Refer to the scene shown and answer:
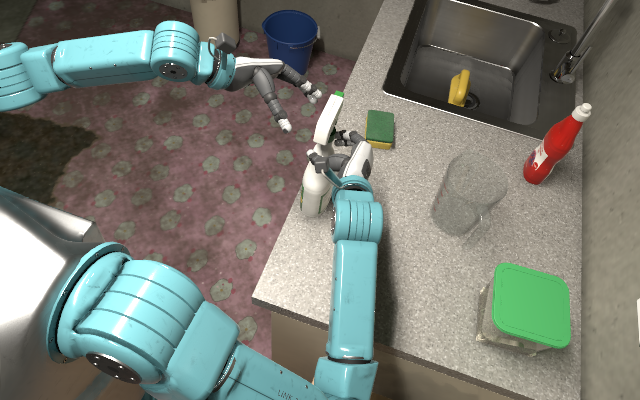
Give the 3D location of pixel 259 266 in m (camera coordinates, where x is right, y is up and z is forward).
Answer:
(-0.251, -0.275, 1.865)

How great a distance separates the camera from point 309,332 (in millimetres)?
911

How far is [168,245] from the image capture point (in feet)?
6.166

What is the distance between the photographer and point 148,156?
83.27 inches

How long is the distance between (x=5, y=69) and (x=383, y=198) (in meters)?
0.719

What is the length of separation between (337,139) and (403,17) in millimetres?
714

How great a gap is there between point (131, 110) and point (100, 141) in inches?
9.08

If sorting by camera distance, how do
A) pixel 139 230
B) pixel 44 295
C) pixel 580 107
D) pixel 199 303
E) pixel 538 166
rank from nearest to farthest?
pixel 44 295 → pixel 199 303 → pixel 580 107 → pixel 538 166 → pixel 139 230

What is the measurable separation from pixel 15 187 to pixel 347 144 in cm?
177.7

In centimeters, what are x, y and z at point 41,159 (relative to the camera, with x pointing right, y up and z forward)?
(-126.9, 18.5, 205.3)

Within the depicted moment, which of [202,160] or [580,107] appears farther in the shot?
[202,160]

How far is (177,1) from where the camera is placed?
2.682 meters

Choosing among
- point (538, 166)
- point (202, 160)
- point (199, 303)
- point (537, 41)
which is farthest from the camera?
point (202, 160)

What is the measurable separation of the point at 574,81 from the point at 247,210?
1.329m

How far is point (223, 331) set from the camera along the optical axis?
0.455m

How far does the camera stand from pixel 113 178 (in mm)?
2032

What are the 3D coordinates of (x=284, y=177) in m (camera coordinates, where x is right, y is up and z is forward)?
(-0.167, 0.106, 2.120)

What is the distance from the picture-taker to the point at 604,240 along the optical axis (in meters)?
0.900

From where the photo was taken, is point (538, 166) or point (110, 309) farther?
point (538, 166)

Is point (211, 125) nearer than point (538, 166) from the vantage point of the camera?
No

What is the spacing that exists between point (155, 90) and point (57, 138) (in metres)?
0.523

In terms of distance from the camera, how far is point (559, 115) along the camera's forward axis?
119.2 centimetres

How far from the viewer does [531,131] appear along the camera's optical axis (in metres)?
1.150
